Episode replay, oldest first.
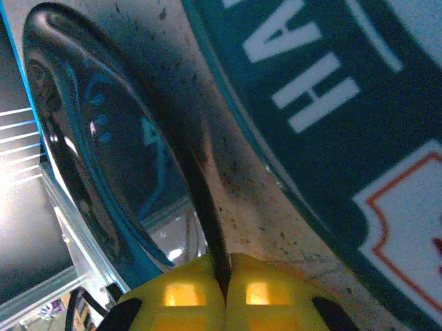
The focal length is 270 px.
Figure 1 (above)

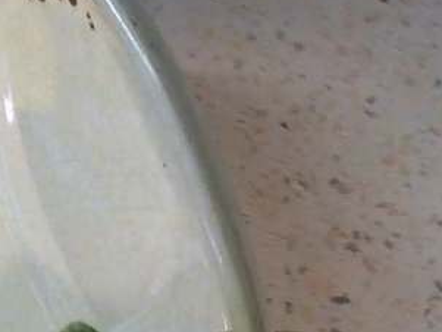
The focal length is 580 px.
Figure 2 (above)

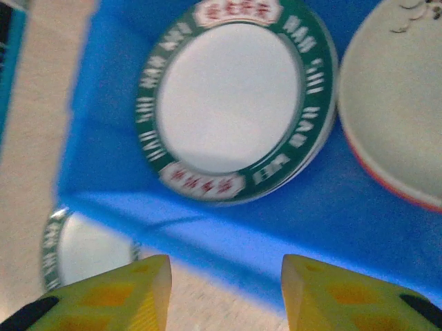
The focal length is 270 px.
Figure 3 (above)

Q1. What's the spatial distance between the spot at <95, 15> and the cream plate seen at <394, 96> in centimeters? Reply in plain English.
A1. About 23.7 centimetres.

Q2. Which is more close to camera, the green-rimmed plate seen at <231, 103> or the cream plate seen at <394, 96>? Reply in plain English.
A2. Should be the cream plate.

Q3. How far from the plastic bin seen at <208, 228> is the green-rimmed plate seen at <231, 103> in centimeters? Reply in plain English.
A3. Roughly 10.9 centimetres in a straight line.

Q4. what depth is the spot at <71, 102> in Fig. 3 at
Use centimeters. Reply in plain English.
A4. About 22.6 centimetres from the camera.

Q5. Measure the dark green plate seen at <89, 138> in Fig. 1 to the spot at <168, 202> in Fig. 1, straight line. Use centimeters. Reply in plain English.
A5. Looks like 6.4 centimetres.

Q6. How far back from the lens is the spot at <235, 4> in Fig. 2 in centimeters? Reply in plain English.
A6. Its depth is about 15.1 centimetres.

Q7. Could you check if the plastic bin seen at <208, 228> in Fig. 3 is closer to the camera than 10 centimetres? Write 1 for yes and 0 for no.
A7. 0

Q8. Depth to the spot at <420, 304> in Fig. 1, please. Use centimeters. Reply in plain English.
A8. I'd say 5.5 centimetres.

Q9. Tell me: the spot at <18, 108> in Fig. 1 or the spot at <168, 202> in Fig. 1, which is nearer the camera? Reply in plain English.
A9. I'd say the spot at <168, 202> in Fig. 1.

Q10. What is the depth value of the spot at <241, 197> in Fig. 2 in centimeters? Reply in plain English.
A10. 16.0 centimetres from the camera.

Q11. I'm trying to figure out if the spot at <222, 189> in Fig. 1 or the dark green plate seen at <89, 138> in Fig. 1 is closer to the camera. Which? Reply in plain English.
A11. The spot at <222, 189> in Fig. 1 is closer.

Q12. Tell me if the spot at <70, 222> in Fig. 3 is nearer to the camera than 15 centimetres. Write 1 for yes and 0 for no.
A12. 0

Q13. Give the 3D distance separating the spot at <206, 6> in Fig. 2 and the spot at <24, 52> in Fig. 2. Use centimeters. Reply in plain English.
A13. It comes to 5.1 centimetres.

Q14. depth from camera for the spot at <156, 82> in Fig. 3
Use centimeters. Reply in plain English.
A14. 25.8 centimetres or so.

